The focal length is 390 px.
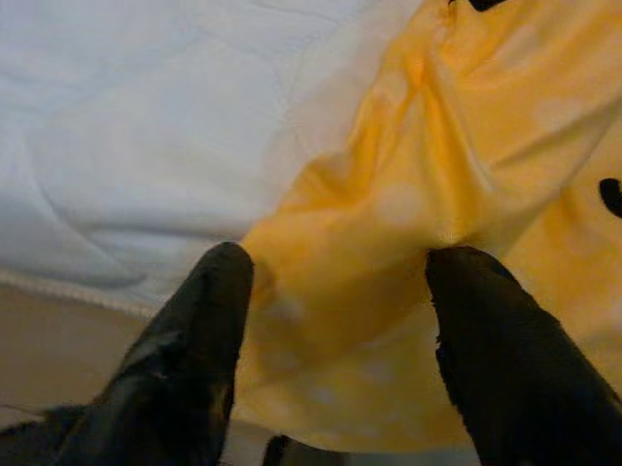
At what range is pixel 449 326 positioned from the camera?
8.3cm

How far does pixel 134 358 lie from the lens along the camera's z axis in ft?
0.204

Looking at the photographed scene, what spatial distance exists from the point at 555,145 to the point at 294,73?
0.092 m

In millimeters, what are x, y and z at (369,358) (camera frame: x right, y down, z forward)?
(18, 39, 120)

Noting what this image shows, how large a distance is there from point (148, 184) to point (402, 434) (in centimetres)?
12.3

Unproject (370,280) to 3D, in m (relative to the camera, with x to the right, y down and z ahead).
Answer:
(0.016, 0.013, 0.104)

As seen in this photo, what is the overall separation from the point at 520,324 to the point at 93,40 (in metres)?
0.183

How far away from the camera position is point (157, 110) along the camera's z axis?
151mm

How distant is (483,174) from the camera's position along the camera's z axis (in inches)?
3.70

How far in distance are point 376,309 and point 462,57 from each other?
7.7cm

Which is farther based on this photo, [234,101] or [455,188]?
[234,101]

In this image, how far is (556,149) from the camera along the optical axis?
0.327 ft

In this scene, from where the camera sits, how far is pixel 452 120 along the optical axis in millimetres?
98

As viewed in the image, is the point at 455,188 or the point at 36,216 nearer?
the point at 455,188

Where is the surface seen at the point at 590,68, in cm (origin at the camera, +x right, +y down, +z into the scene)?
(7.2, -4.1, 10.1)

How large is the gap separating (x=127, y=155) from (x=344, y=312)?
0.100 m

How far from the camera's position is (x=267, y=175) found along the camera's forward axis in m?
0.138

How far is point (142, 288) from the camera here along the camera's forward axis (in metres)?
0.153

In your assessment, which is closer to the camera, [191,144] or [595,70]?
[595,70]

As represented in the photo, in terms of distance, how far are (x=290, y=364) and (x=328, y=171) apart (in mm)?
64

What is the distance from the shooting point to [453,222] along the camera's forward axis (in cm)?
9.4
